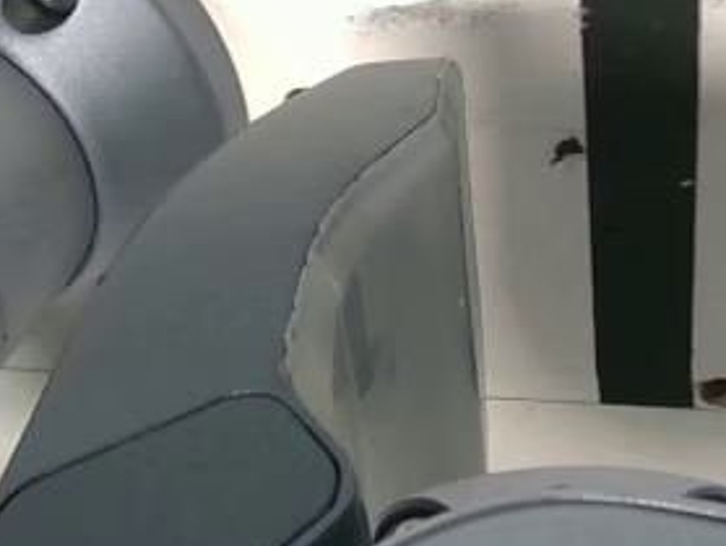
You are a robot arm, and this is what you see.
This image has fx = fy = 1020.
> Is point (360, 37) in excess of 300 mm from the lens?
No.
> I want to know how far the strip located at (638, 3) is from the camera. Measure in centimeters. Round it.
Approximately 16 cm.
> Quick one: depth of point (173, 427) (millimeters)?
Approximately 75 mm.
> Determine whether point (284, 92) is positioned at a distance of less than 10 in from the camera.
Yes.
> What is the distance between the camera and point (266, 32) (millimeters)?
Approximately 184 mm.
